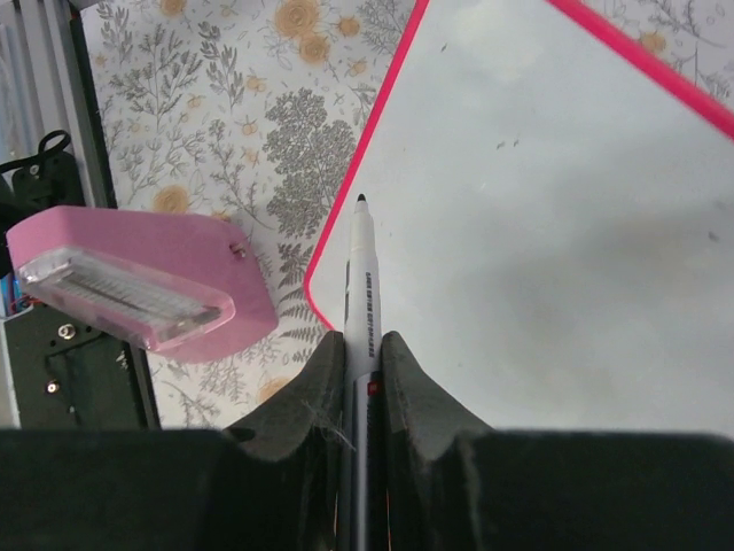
depth of point 669,284 (centimetres): 20
point 582,37 depth value (centimetres): 19
point-to-point distance point 669,284–point 18,265 (centimetres): 31
point 49,392 distance from viewpoint (centimetres): 46
depth margin point 48,140 over point 18,265 (centimetres): 22
